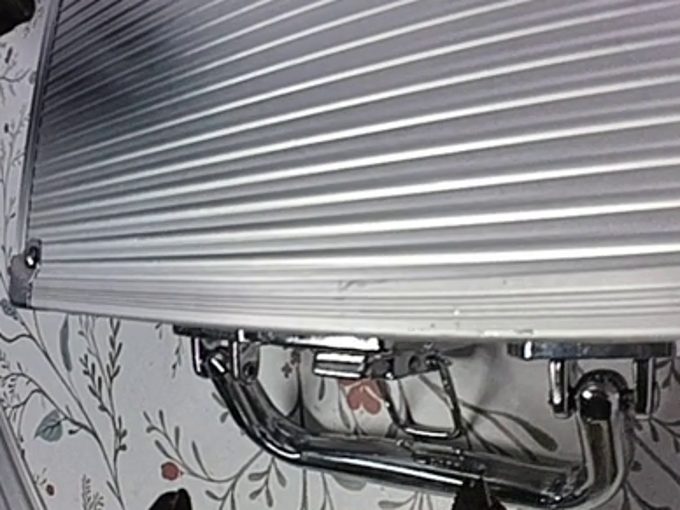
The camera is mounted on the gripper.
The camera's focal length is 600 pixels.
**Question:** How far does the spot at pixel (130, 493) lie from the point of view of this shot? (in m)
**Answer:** 0.214 meters

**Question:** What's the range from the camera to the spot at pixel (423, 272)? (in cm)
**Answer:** 8.0 centimeters

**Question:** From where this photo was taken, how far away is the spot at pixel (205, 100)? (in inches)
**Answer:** 4.3 inches

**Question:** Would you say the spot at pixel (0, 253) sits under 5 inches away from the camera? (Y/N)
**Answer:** N

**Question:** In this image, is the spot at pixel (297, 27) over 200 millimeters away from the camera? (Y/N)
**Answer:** N

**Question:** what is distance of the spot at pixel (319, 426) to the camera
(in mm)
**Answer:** 163 millimeters

